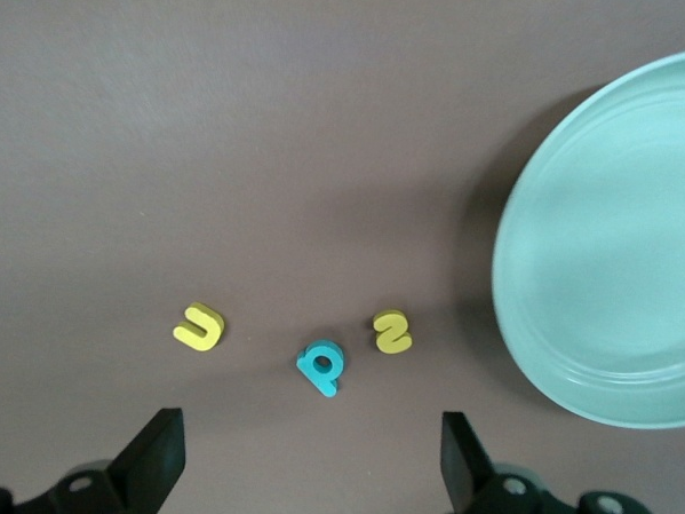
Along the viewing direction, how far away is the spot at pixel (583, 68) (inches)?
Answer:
8.7 inches
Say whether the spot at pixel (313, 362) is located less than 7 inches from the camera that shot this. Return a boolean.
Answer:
False
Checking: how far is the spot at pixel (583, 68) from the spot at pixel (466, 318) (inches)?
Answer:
5.7 inches
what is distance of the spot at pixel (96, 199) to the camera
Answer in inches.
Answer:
9.5 inches
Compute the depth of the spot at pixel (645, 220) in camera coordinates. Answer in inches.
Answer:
9.4 inches
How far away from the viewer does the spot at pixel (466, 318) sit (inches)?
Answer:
10.1 inches
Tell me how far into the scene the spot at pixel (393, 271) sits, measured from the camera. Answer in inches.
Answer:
9.9 inches
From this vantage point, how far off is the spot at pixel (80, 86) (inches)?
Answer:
8.9 inches
